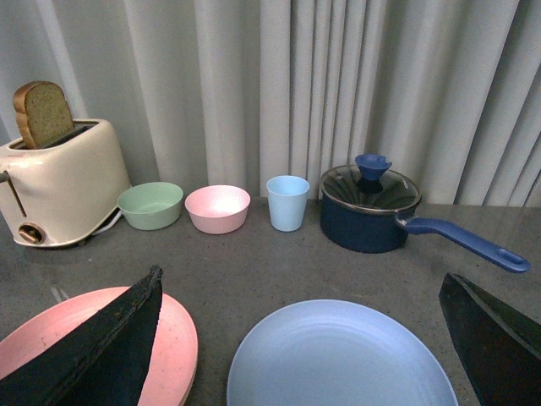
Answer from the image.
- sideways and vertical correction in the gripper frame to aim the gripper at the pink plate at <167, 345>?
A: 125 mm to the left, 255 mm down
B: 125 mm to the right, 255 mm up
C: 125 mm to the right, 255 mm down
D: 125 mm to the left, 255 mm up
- A
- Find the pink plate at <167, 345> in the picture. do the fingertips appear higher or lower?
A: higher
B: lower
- A
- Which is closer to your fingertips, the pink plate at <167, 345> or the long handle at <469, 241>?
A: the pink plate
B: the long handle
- A
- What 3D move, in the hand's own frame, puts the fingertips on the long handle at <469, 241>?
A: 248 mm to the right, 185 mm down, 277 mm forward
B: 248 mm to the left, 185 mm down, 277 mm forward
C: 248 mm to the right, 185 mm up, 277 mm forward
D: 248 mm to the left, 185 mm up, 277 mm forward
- A
